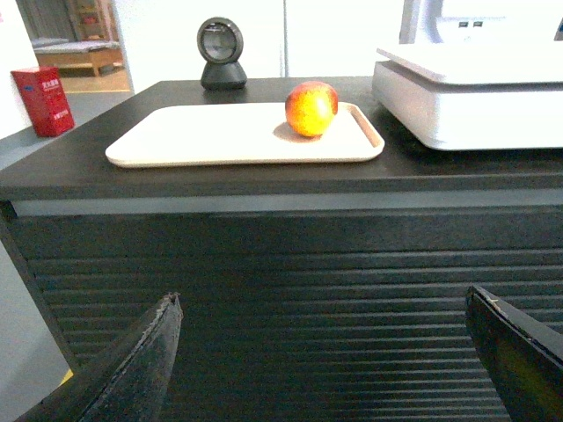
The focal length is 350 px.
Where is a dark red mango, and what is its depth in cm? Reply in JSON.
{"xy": [310, 108], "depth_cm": 40.2}
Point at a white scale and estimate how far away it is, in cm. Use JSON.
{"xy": [476, 98], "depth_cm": 32.2}
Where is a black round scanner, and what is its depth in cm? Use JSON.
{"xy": [221, 53], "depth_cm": 71.5}
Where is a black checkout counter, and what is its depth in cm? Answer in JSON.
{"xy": [264, 265], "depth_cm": 37.7}
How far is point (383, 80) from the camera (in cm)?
50.6
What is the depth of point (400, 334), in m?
0.424
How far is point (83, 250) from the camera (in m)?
0.374
